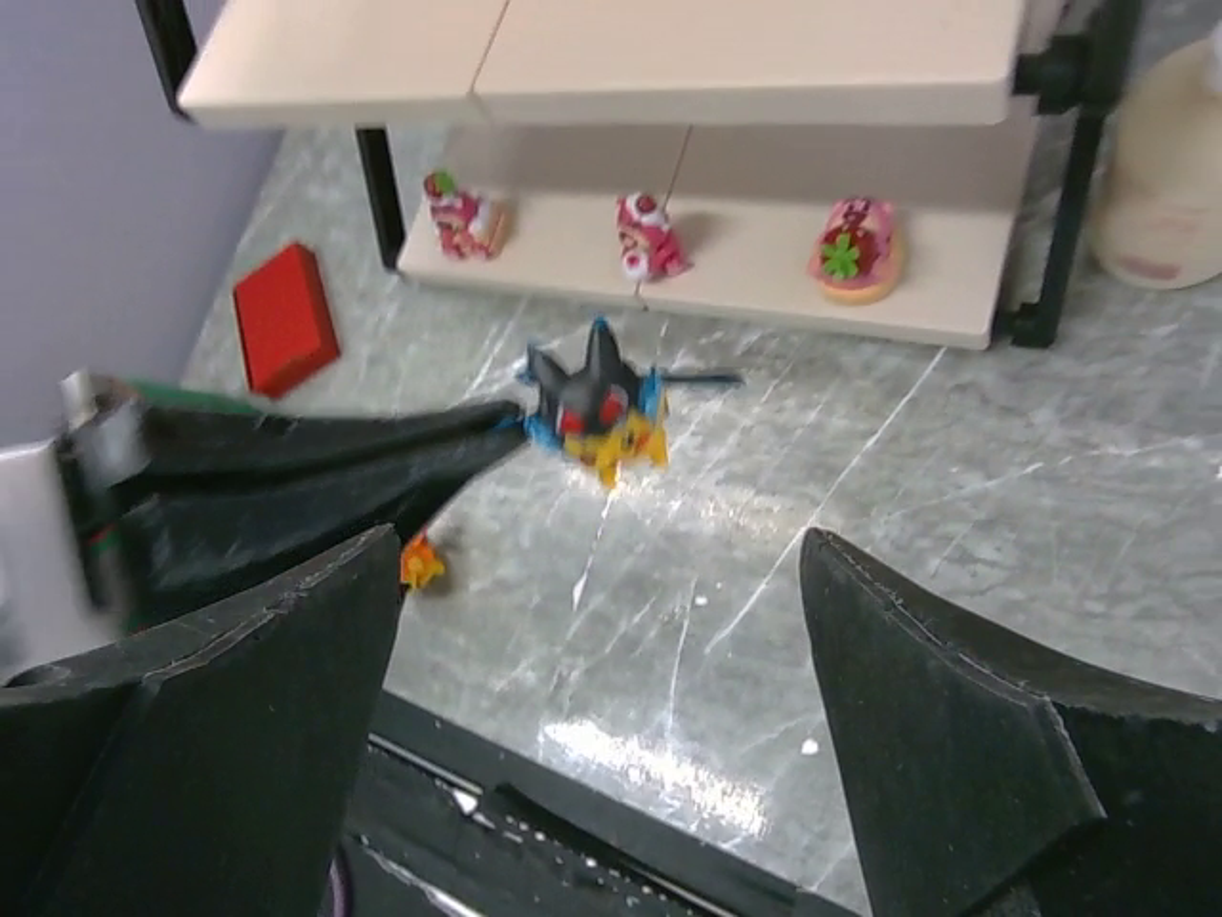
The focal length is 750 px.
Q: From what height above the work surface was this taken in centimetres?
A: 46.7 cm.
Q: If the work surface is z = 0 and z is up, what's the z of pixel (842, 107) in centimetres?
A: 22.2 cm.
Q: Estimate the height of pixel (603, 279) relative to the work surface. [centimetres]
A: 2.6 cm.
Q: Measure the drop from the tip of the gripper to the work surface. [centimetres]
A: 33.2 cm.
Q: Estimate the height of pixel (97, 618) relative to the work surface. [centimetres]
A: 33.9 cm.
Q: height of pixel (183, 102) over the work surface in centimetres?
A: 23.2 cm.
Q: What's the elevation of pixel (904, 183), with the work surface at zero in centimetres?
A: 2.6 cm.
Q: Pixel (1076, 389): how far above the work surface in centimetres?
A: 0.0 cm.
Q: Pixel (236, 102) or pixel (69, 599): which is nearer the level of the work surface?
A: Pixel (236, 102).
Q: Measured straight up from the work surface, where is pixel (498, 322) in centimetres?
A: 0.0 cm.
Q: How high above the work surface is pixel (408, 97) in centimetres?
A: 23.1 cm.
